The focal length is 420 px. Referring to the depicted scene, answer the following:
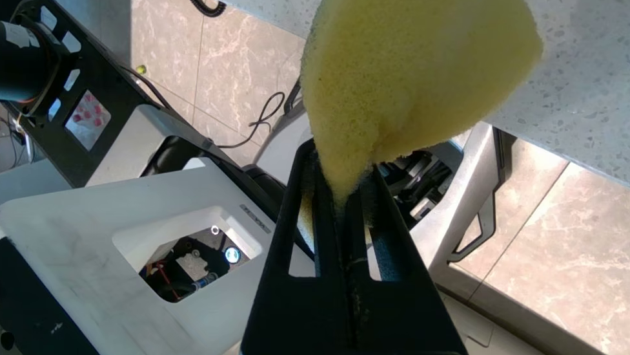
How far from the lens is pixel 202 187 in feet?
1.299

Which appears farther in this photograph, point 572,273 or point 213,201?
point 572,273

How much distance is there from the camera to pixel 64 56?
0.469 m

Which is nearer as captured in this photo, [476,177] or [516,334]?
[476,177]

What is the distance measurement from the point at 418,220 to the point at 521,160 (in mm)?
326

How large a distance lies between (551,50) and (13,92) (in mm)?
516

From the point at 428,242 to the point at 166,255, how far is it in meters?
0.751

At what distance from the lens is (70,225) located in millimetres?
241

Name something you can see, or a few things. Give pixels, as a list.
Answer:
- sponge (413, 52)

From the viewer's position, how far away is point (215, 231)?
461 millimetres

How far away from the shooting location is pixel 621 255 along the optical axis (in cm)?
110.9

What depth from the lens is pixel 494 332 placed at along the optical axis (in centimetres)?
128.7

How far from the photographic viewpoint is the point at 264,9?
1.029ft

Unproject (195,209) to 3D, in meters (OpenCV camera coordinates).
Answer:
(-0.104, 0.028, 0.361)

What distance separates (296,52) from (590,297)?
1.136 metres

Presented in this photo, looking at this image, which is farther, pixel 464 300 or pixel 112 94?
pixel 464 300

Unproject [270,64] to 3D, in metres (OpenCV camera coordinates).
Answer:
(-0.159, -0.403, 1.483)

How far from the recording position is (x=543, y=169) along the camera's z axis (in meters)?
1.125
